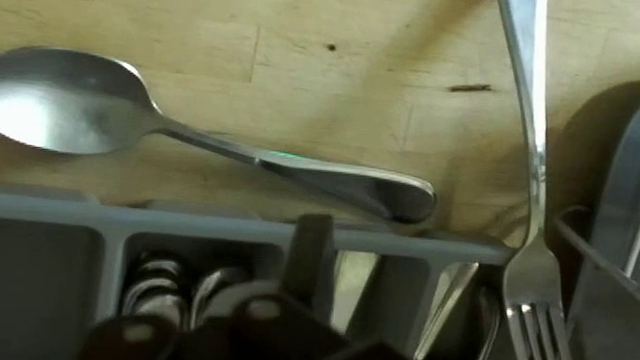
(1) Report the depth value at the grey cutlery tray seen at (381, 238).
a) 11.1in
b) 30.9in
c) 18.5in
d) 6.6in
Solution: a
(2) In this picture, how far from the camera is the silver fork seen at (526, 27)?
a) 11.2in
b) 22.4in
Solution: a
(3) How far is the silver fork seen at (526, 27) to the silver spoon seen at (59, 101)?
a) 3.5in
b) 14.9in
c) 7.2in
Solution: c
(4) Can you tell how far the spot at pixel (144, 320) is from the camera?
a) 4.4in
b) 8.8in
Solution: a
(5) how far away is the spot at pixel (12, 333) from the grey cutlery tray seen at (381, 238)
a) 8.9in
b) 12.5in
c) 17.6in
d) 6.3in
Solution: d
(6) Which has the lower depth value, the spot at pixel (12, 333) or the silver spoon seen at (59, 101)?
a) the spot at pixel (12, 333)
b) the silver spoon seen at (59, 101)
Solution: b
(7) Need depth of the spot at pixel (394, 183) from the camera.
a) 6.1in
b) 12.5in
Solution: b
